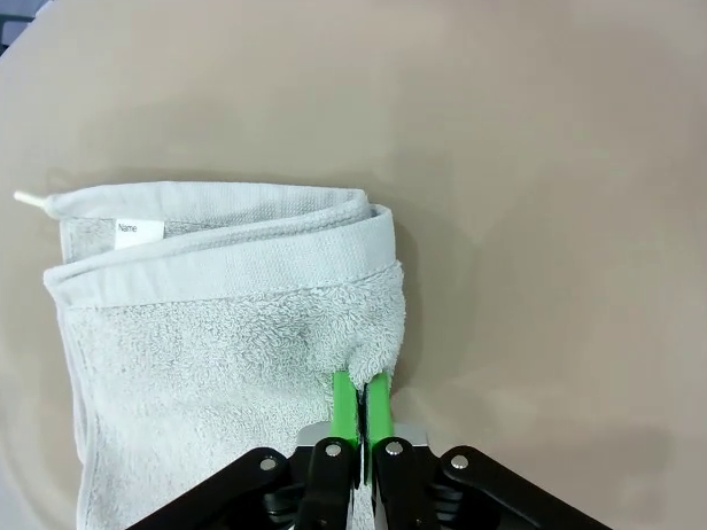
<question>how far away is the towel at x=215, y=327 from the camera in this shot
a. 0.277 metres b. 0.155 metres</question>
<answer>b</answer>
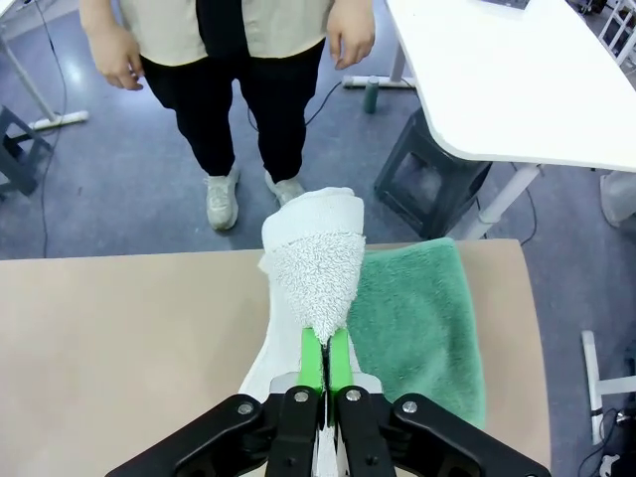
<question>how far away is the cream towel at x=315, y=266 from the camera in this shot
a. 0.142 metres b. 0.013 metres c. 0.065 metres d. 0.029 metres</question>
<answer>a</answer>
